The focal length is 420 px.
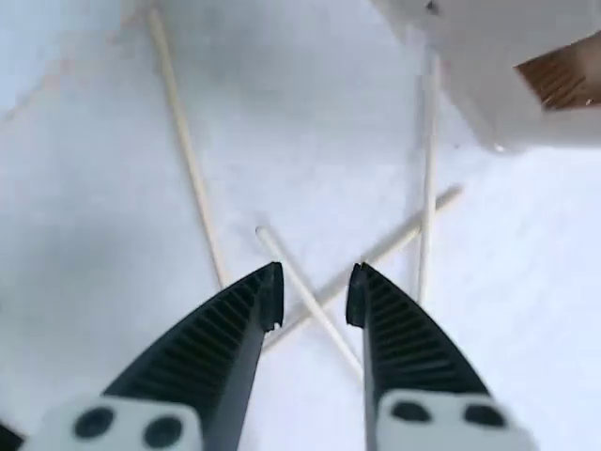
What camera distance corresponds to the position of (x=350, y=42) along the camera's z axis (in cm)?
21.2

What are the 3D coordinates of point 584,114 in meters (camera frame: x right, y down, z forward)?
(0.091, -0.037, 0.141)

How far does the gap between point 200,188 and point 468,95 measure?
0.447 feet

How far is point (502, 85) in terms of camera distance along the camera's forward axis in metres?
0.168

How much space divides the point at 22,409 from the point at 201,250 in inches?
5.07

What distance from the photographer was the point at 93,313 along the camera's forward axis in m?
0.219

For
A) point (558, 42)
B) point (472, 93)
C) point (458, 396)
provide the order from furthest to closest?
point (472, 93), point (558, 42), point (458, 396)

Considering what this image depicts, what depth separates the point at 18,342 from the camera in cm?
21.9

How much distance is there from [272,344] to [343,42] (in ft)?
0.524

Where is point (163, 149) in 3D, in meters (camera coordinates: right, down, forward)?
(-0.073, -0.038, 0.212)

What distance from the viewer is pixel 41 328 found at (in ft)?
0.716

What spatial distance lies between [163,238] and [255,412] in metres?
0.106

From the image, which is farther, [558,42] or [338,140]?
[338,140]

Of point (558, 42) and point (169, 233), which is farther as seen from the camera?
point (169, 233)

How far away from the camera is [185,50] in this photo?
0.208m

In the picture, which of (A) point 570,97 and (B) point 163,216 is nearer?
(A) point 570,97

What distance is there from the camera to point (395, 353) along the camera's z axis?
3.74 inches

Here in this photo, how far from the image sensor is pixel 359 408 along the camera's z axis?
0.234 meters

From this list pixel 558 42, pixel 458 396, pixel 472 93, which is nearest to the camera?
pixel 458 396

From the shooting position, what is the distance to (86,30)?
0.205m

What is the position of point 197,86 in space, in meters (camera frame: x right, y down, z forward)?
(-0.056, -0.069, 0.210)

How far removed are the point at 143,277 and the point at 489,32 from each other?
18.9 cm

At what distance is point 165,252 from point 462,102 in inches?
6.52
